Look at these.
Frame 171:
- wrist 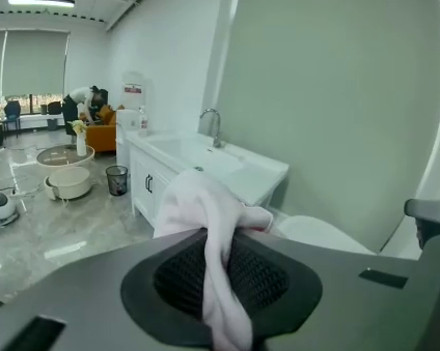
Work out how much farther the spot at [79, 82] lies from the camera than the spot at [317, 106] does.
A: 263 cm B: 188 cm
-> B
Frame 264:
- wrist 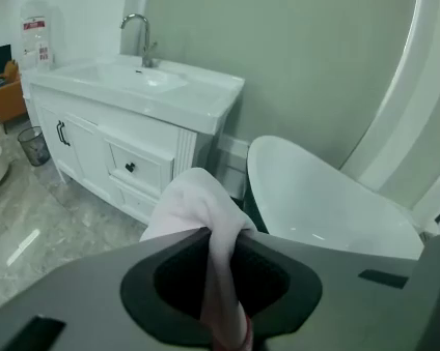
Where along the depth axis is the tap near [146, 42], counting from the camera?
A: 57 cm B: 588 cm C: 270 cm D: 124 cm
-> A
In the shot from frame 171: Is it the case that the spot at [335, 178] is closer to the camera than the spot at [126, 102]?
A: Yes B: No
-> A
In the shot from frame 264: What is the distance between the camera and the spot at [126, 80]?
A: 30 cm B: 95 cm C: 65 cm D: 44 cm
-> C
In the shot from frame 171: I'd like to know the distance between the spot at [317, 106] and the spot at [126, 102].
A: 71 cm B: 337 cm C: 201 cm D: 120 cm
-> C
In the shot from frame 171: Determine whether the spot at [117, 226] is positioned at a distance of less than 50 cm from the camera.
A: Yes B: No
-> B
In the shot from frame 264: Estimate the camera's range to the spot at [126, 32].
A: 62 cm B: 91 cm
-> A
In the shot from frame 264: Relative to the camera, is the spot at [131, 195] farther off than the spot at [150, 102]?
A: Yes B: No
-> A
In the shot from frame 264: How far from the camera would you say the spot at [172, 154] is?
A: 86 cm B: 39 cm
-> B
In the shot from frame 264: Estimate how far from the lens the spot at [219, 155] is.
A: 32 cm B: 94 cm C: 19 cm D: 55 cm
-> B
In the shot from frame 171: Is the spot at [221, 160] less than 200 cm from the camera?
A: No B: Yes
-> B
